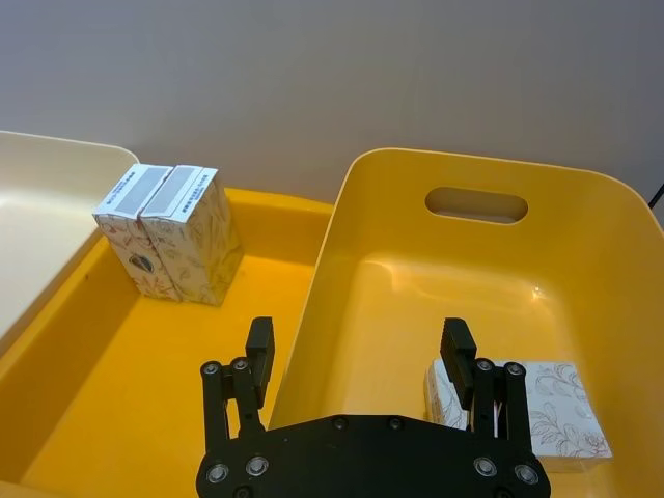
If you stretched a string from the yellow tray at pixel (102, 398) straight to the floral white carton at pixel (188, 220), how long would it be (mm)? roughly 147 mm
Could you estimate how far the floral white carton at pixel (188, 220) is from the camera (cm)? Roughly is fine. About 27 cm.
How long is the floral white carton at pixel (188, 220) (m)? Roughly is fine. 0.11 m.
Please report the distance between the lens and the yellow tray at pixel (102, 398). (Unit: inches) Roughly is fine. Around 12 in.
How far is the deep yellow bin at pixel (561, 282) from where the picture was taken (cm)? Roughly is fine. I'd say 34 cm.
